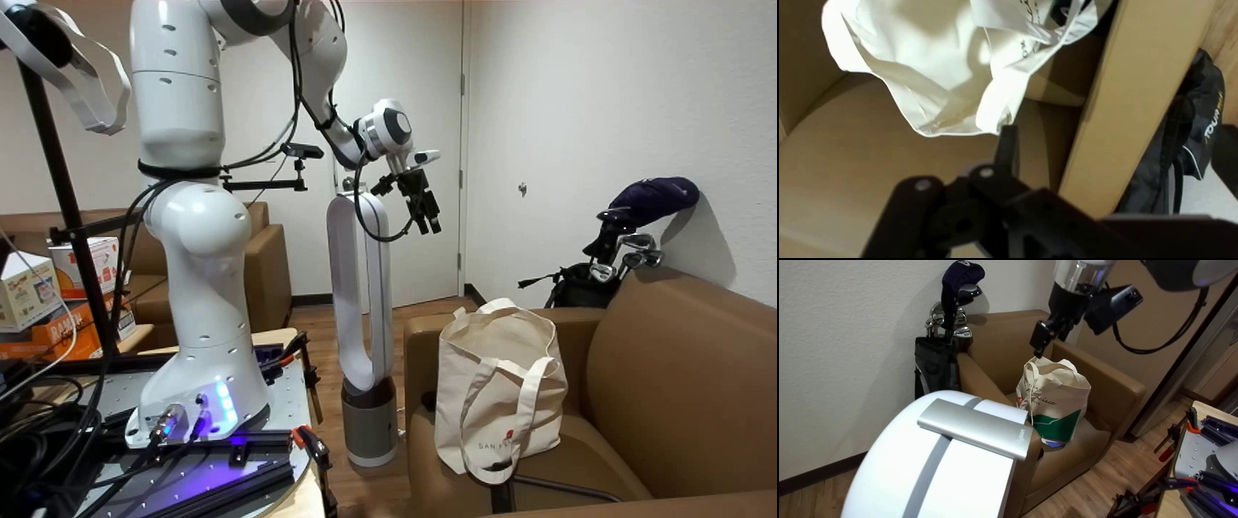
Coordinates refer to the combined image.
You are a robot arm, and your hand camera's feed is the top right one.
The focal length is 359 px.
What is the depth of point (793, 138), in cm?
72.0
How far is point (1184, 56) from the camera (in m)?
0.424
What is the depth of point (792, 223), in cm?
64.0
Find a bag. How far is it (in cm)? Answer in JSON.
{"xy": [931, 26], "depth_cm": 54.4}
